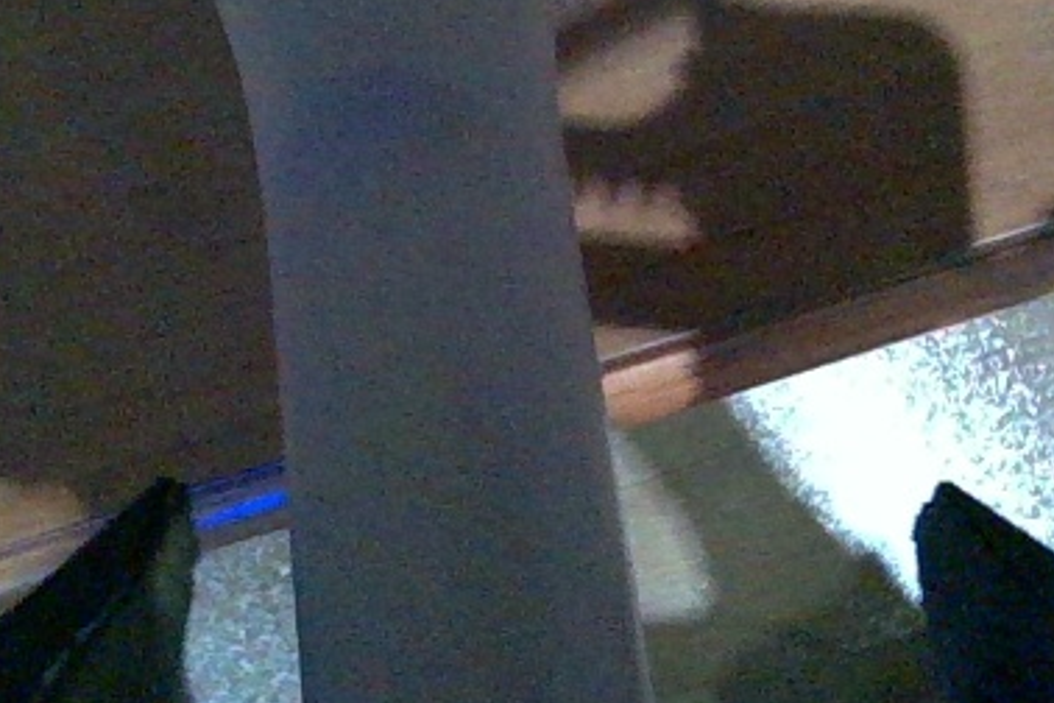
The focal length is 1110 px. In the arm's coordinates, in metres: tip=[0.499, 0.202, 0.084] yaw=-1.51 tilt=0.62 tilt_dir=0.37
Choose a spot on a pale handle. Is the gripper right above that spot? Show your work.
Pale handle: pixel (433, 294)
Going straight down, the gripper lands at: (544, 524)
Error right in the image ≈ -0.007 m
Error up in the image ≈ 0.020 m
Image right, in the arm's axes = (cos(yaw), sin(yaw)) = (cos(-1.51), sin(-1.51)) = (0.061, -0.998)
Image up, in the arm's axes = (-sin(yaw), cos(yaw)) = (0.998, 0.061)
Move = error right × image right + error up × image up = -0.007 × (0.061, -0.998) + 0.020 × (0.998, 0.061) = (0.020, 0.008) m
Goal = tip + move = (0.499, 0.202) + (0.020, 0.008) = (0.519, 0.210) m
Distance to move = √(0.020² + 0.008²) = 0.022 m
Lined up (within 0.02 m)? 0.022 ≥ 0.02, so no
